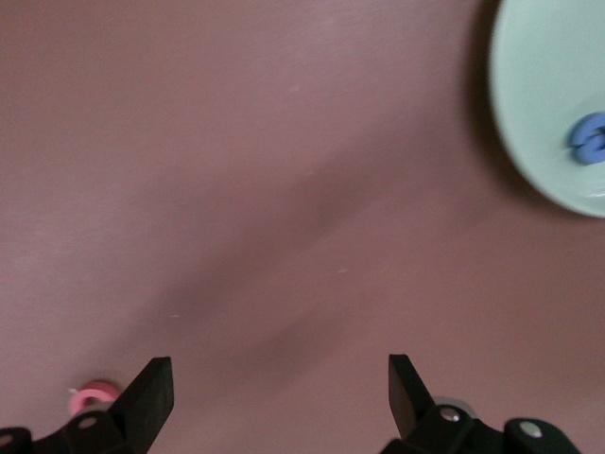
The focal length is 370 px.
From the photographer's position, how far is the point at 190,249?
0.246 metres

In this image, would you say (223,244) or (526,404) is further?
(526,404)

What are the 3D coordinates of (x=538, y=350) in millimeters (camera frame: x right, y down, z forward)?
(185, 96, 286)

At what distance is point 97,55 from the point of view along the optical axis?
8.31 inches

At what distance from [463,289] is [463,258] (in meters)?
0.025

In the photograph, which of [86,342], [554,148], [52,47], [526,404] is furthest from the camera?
[526,404]

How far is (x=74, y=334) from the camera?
0.259m

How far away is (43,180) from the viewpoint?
22.8cm

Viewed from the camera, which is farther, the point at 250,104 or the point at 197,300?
the point at 197,300

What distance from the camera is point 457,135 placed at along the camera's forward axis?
236 millimetres

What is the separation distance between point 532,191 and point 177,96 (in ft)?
0.792

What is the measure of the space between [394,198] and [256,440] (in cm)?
22.1

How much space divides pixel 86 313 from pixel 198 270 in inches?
3.40

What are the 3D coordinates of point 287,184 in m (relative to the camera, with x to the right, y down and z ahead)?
(-0.011, -0.028, 0.239)

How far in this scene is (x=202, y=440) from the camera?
29.1 centimetres

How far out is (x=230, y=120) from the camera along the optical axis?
22.6 cm

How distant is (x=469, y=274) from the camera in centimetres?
26.4

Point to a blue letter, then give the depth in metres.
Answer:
(588, 138), 0.235 metres
